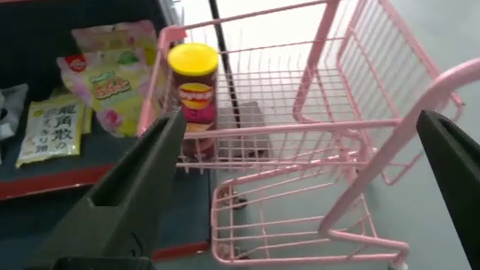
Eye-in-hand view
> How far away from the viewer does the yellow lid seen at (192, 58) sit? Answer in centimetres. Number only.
41.1
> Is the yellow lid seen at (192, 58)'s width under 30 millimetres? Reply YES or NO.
NO.
